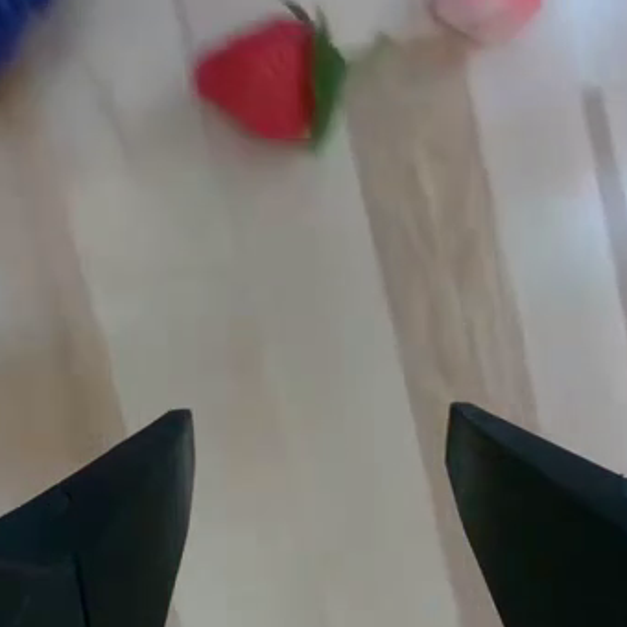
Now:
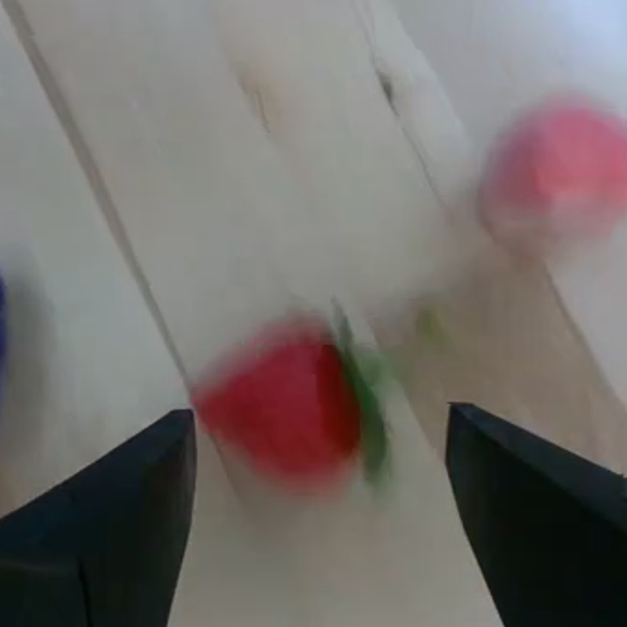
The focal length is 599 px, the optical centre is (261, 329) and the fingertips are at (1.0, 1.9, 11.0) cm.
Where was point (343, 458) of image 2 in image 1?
[298, 130]
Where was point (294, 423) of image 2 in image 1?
[266, 105]
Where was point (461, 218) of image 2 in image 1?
[416, 2]
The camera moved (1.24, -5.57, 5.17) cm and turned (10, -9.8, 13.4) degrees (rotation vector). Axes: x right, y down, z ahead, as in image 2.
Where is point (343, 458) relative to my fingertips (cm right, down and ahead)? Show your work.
Same point in image 1: (298, 130)
Lens distortion: small
With the camera's turn undone = (298, 130) rotated by (-10, 9.8, -13.4) degrees = (364, 223)
Disparity in y = 223 - 458 = -235 px
Pixels from centre = 223 - 329 = -106 px
Depth = (focal length * move down - pixels from centre * move ahead) / disparity = (599 * (-5.57) - (-106) * 5.17) / (-235) = (-3336.43 - (-548.02)) / (-235) = -2788.41 / (-235) = 11.9 cm
Right of the camera = (x - centre x) * depth / focal length = (343 - 261) * 11.9 / 599 = 1.6 cm
Down from the camera = (y - centre y) * depth / focal length = (458 - 329) * 11.9 / 599 = 2.6 cm
Offset = (right, down, depth) - fingertips = (1.6, 2.6, 11.9) - (1.0, 1.9, 11.0) = (0.6, 0.7, 0.9) cm
Would the fingertips close on that exact spot? maybe
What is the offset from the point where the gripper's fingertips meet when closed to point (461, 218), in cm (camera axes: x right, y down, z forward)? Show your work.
Same point in image 1: (416, 2)
Lens distortion: small
With the camera's turn undone = (416, 2) rotated by (-10, 9.8, -13.4) degrees = (445, 78)
Disparity in y = 78 - 218 = -140 px
Pixels from centre = 78 - 329 = -251 px
Depth = (focal length * move down - pixels from centre * move ahead) / disparity = (599 * (-5.57) - (-251) * 5.17) / (-140) = (-3336.43 - (-1297.67)) / (-140) = -2038.76 / (-140) = 14.6 cm
Right of the camera = (x - centre x) * depth / focal length = (461 - 261) * 14.6 / 599 = 4.9 cm
Down from the camera = (y - centre y) * depth / focal length = (218 - 329) * 14.6 / 599 = -2.7 cm
Offset = (right, down, depth) - fingertips = (4.9, -2.7, 14.6) - (1.0, 1.9, 11.0) = (3.9, -4.6, 3.6) cm
Would the fingertips close on that exact spot? no
